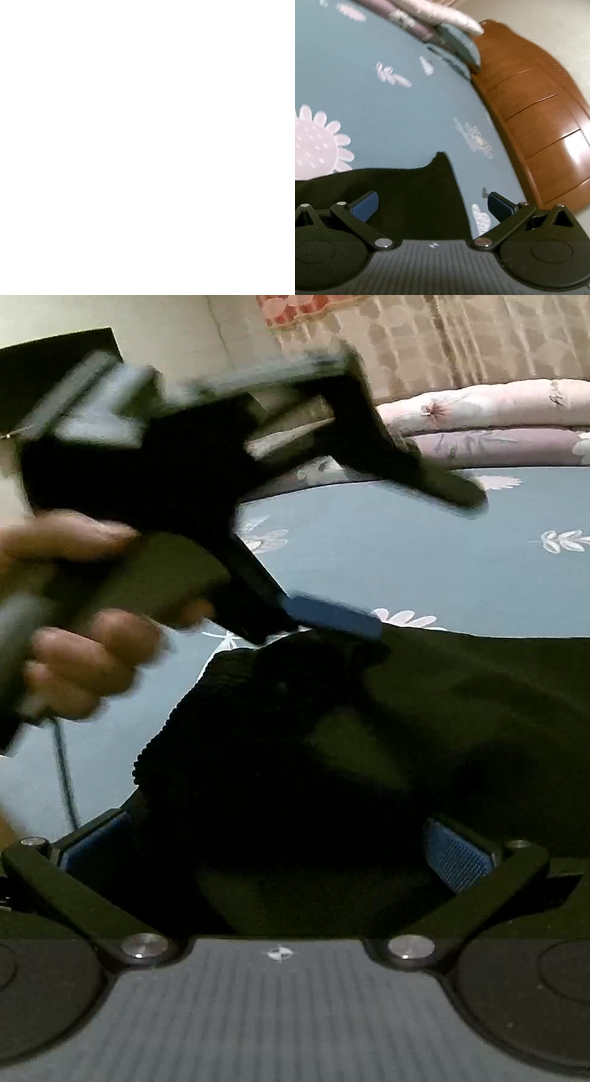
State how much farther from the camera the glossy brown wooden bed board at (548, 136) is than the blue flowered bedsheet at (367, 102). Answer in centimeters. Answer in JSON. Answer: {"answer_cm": 49.6}
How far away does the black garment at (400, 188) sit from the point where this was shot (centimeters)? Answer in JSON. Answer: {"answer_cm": 21.1}
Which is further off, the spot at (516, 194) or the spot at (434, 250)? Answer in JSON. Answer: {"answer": "spot at (516, 194)"}
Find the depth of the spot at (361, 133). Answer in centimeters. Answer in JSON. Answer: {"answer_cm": 23.5}
